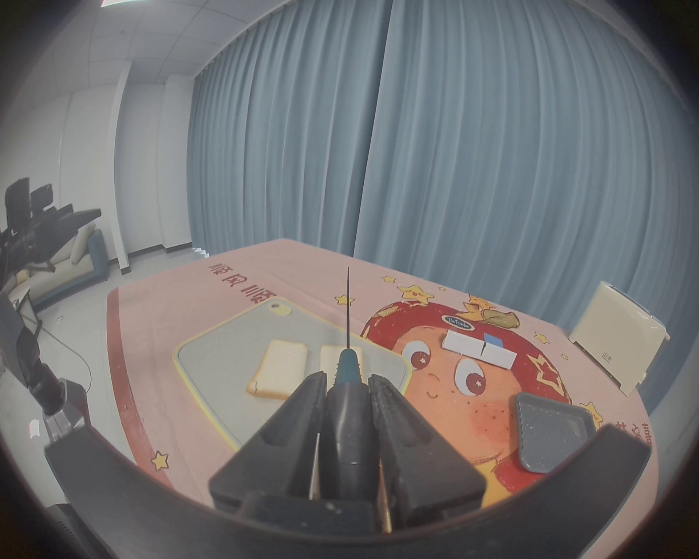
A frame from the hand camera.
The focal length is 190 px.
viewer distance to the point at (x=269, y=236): 151.3 cm
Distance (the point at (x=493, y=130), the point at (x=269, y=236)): 164.8 cm
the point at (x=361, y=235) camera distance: 104.0 cm
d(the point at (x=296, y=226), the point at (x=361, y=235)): 55.7 cm
